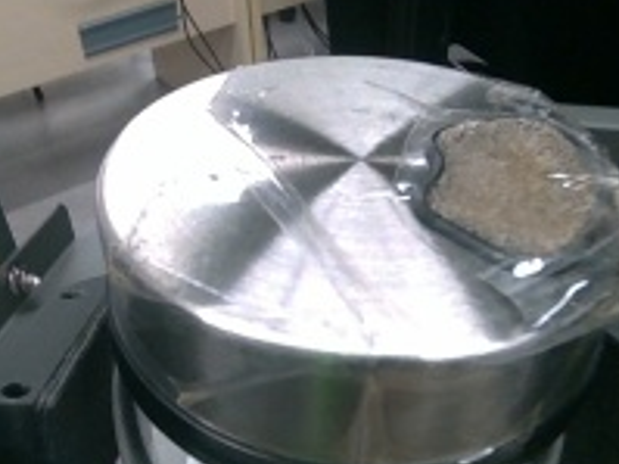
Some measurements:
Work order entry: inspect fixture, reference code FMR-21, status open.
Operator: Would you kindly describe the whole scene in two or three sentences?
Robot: A round, shiny brushed-metal object fills most of the view, with clear plastic film over its top and a patch of grainy tan material at the right. Dark equipment parts with a screw are visible at the left edge. In the background there are a beige surface and some thin dark cables.
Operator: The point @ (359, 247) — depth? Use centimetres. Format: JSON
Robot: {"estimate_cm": 6.4}
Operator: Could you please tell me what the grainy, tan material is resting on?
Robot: It is on top of the round, shiny metal object.
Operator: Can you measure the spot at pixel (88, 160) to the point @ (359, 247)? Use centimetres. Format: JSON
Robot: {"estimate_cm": 180.3}
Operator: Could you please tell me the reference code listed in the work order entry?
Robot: The reference code is FMR-21.
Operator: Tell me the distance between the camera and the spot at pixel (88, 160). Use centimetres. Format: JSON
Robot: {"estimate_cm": 175.8}
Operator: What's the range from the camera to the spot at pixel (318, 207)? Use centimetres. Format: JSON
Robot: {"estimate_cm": 6.8}
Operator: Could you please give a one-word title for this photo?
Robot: Metal
